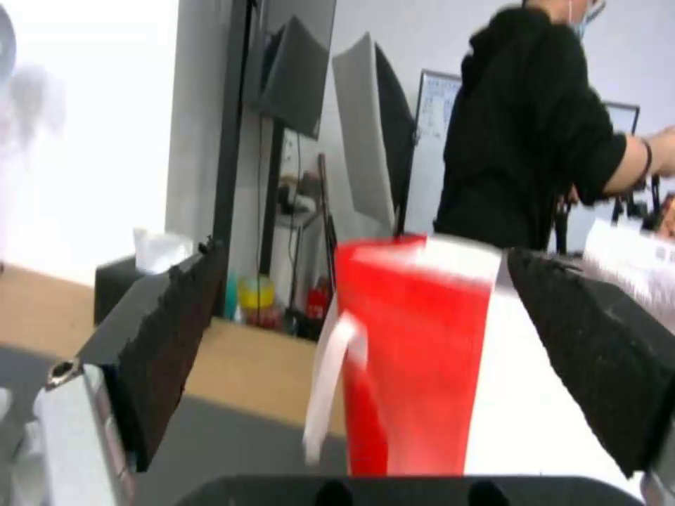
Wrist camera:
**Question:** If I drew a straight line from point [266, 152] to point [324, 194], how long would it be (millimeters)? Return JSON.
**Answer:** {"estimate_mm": 1203}

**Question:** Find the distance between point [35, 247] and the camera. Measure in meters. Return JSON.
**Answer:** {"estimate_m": 0.86}

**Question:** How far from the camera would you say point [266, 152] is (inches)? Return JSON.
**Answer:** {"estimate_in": 49}

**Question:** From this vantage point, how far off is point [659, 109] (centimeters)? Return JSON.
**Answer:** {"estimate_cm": 222}

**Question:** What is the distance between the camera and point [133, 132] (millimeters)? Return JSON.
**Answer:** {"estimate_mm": 799}

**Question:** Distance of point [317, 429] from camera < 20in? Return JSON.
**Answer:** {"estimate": true}

